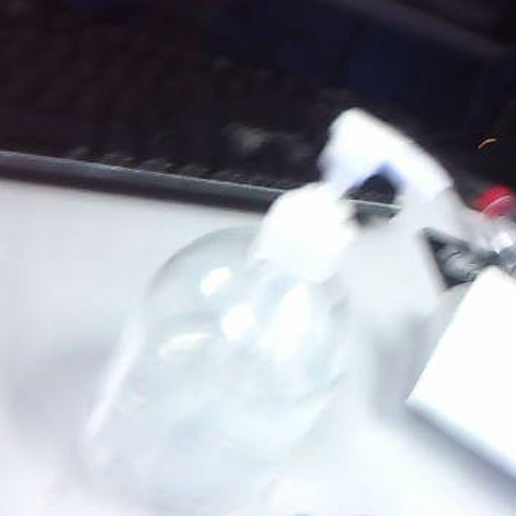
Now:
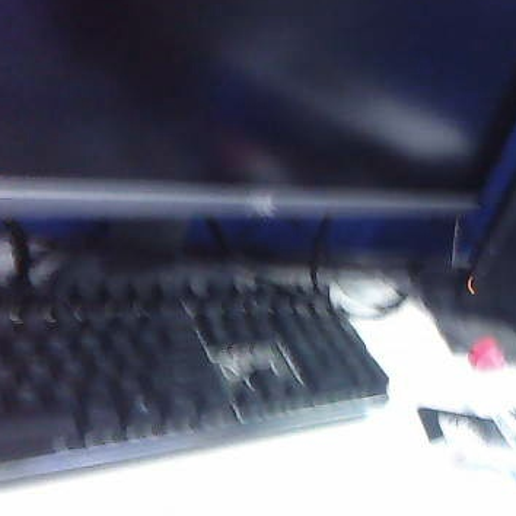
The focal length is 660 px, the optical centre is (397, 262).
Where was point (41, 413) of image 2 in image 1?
[63, 115]
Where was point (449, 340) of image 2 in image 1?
[458, 188]
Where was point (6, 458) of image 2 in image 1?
[25, 147]
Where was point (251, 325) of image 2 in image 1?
[270, 107]
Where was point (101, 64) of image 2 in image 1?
out of view
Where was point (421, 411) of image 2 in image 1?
[426, 231]
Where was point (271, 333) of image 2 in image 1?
[289, 121]
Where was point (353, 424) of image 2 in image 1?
[358, 228]
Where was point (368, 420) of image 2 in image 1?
[372, 228]
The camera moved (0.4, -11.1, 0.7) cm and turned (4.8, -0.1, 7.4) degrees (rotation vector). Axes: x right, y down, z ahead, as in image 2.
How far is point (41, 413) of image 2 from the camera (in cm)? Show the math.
Same point in image 1: (63, 115)
Lens distortion: small
Without the rotation = (63, 115) rotated by (-4.8, 0.1, -7.4) degrees = (56, 215)
Shift in y = 215 - 413 = -198 px
Pixels from centre = 215 - 262 = -47 px
Depth = (focal length · move down - pixels from centre · move ahead) / shift = (660 · (-11.1) - (-47) · 0.7) / (-198) = (-7326 - (-32.9)) / (-198) = -7293.1 / (-198) = 36.8 cm
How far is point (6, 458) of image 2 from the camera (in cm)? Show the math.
Same point in image 1: (25, 147)
Lens distortion: small
Without the rotation = (25, 147) rotated by (-4.8, 0.1, -7.4) degrees = (21, 251)
Shift in y = 251 - 458 = -207 px
Pixels from centre = 251 - 262 = -11 px
Depth = (focal length · move down - pixels from centre · move ahead) / shift = (660 · (-11.1) - (-11) · 0.7) / (-207) = (-7326 - (-7.7)) / (-207) = -7318.3 / (-207) = 35.4 cm
